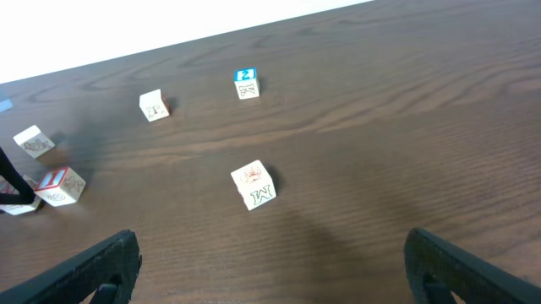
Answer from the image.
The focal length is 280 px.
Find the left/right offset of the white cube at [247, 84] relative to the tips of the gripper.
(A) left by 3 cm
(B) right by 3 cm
A
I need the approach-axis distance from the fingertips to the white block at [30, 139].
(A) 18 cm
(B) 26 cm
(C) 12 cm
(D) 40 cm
B
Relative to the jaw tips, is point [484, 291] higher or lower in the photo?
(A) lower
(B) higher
A
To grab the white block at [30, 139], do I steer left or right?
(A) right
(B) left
B
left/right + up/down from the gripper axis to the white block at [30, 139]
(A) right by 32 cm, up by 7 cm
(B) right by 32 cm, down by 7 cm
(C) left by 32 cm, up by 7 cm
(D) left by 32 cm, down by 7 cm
D
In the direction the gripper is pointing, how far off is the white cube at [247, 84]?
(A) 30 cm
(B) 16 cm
A
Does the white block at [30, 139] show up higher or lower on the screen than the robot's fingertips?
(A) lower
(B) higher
B
